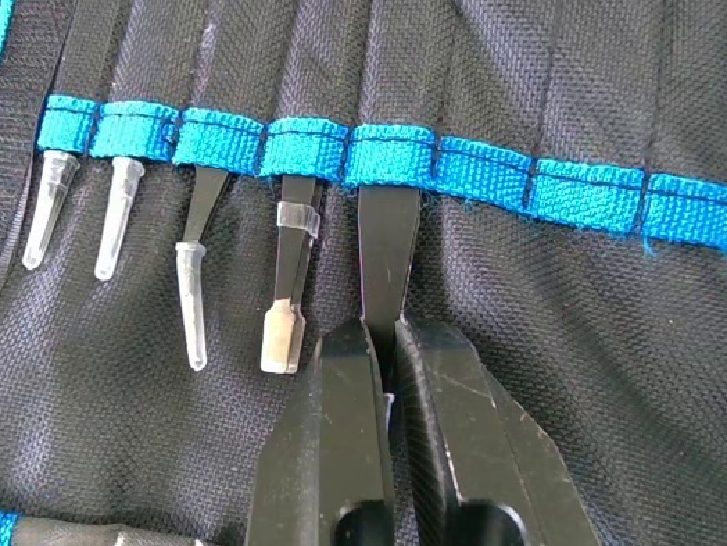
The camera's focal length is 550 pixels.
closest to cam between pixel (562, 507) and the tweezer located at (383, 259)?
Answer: pixel (562, 507)
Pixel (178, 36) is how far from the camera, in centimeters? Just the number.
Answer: 11.2
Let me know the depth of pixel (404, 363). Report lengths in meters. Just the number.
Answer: 0.083
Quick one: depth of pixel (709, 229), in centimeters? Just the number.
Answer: 9.9
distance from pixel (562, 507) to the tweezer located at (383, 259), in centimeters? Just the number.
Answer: 5.3
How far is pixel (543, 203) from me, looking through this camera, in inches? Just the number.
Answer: 4.1
